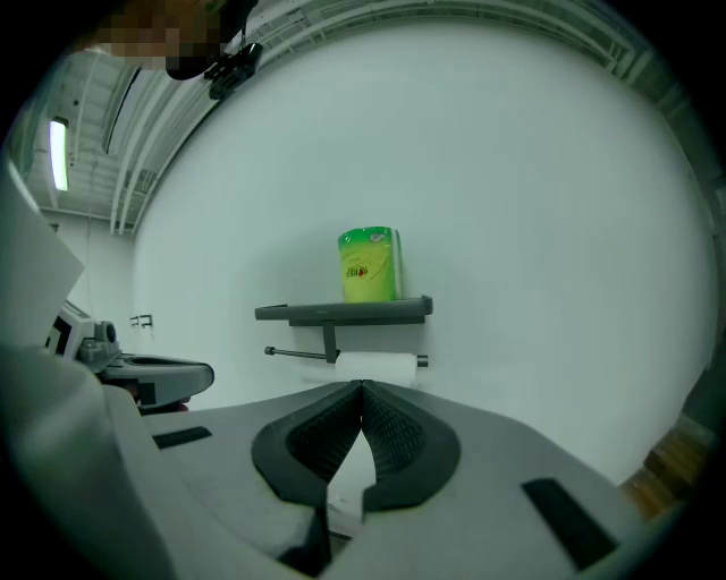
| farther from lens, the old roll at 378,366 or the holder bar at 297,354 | holder bar |
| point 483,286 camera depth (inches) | 9.9 |
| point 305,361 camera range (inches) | 13.9 |
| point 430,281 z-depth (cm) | 27.9 |
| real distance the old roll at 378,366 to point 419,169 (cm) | 35.1 |
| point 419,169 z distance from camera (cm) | 28.1 |
